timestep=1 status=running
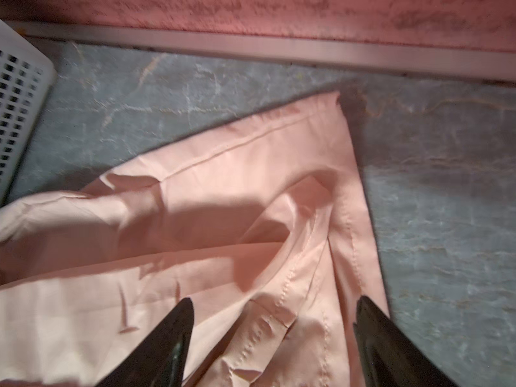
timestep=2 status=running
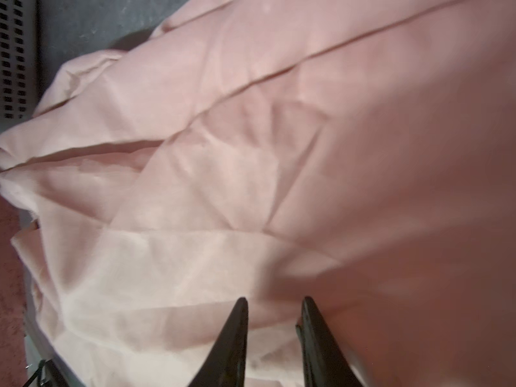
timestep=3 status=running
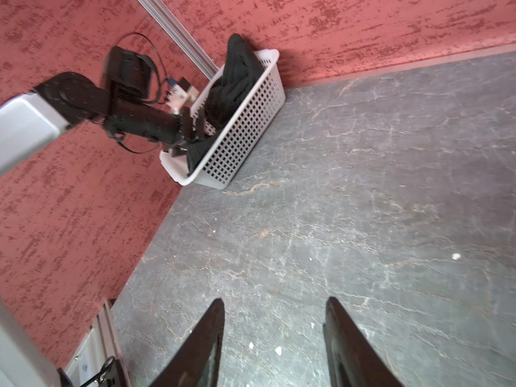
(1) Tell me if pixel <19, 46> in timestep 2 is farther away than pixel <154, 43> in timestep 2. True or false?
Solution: true
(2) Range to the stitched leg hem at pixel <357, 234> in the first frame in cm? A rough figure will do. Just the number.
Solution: 17
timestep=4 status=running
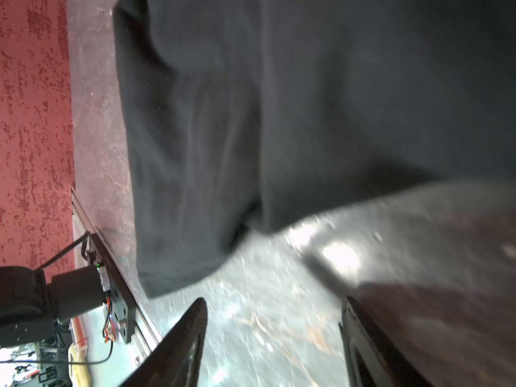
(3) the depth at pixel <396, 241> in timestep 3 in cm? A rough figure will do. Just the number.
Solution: 26
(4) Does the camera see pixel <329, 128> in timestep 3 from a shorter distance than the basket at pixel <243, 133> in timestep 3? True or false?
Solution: true
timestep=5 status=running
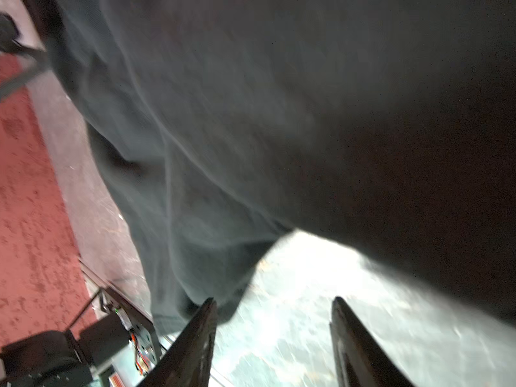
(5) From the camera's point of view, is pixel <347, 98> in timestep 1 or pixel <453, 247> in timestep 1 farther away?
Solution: pixel <347, 98> in timestep 1
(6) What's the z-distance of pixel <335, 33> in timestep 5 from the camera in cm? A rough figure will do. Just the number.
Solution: 8
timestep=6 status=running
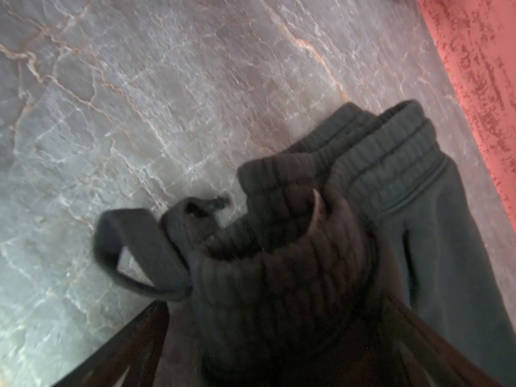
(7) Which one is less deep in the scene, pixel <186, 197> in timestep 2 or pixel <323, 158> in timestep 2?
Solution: pixel <323, 158> in timestep 2
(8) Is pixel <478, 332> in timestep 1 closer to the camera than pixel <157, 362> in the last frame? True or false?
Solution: false
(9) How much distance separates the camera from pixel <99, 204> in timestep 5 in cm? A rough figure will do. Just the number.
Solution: 36
